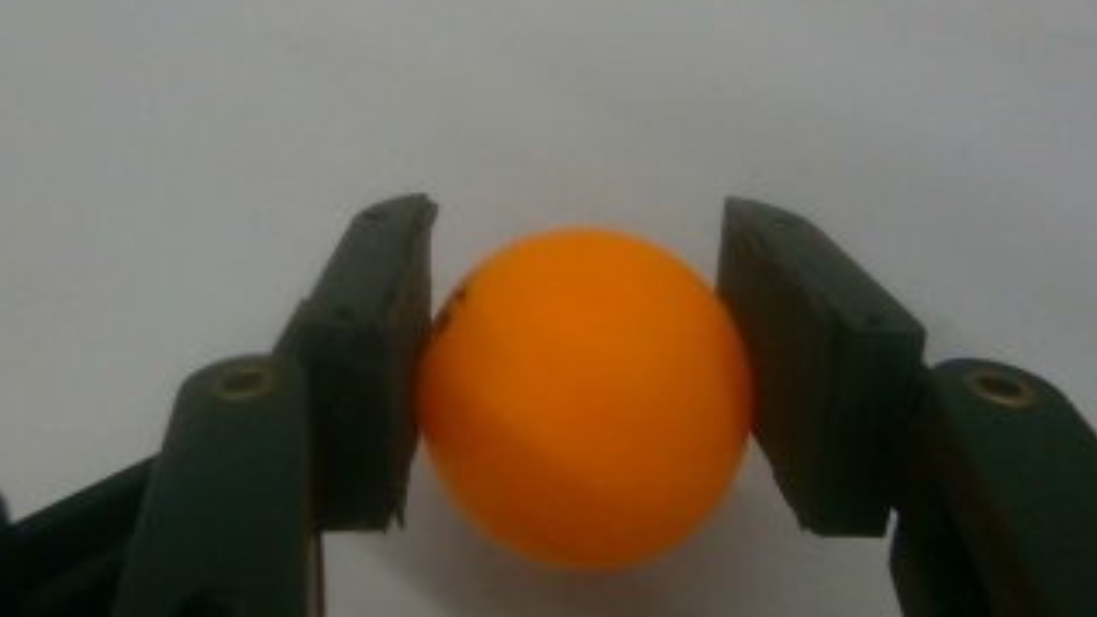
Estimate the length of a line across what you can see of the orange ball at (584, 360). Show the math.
Actual size ≈ 3.6 cm
Endpoints: (584, 229), (584, 567)
Size in the image = 567 - 229 = 338 px
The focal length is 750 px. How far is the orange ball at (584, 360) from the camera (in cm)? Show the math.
Distance from the camera = focal length × actual size / size in the image = 750 × 3.6 / 338 = 8.0 cm
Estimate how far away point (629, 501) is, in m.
0.074
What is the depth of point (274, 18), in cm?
18.1
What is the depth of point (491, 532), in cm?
8.0
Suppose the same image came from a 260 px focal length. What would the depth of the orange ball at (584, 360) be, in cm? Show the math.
Distance from the camera = focal length × actual size / size in the image = 260 × 3.6 / 338 = 2.8 cm
